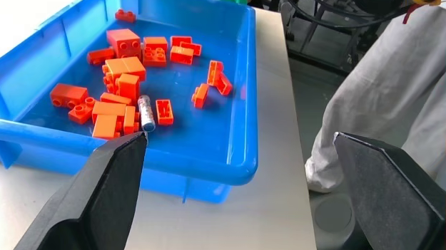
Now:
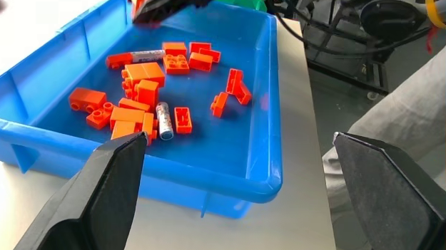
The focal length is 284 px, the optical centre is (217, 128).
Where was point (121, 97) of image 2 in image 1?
[103, 92]
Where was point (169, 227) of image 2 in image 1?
[152, 214]
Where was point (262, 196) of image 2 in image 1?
[239, 178]
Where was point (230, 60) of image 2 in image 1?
[211, 52]
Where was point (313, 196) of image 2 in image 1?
[292, 180]
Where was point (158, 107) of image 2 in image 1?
[139, 100]
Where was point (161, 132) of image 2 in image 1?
[143, 124]
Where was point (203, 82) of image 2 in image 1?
[184, 75]
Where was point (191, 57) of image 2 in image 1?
[172, 51]
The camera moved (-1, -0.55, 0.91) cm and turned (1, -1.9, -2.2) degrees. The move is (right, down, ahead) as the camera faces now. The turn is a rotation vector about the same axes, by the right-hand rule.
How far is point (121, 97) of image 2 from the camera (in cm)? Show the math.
Match in image 1: (103, 92)
Lens distortion: small
Corrected for the turn = (103, 92) rotated by (-1, 1.9, 2.2) degrees = (115, 93)
Parallax in x = 115 - 121 = -6 px, too small to triangulate
Depth ≈ 30.7 cm
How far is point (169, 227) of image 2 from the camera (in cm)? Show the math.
Match in image 1: (152, 214)
Lens distortion: small
Corrected for the turn = (152, 214) rotated by (-1, 1.9, 2.2) degrees = (158, 216)
Parallax in x = 158 - 169 = -11 px
Pixels from centre = 158 - 217 = -59 px
Depth = (focal length * move right - pixels from centre * move ahead) / parallax = (284 * (-1) - (-59) * 0.91) / (-11) = (-284 - (-53.69)) / (-11) = -230.31 / (-11) = 20.9 cm
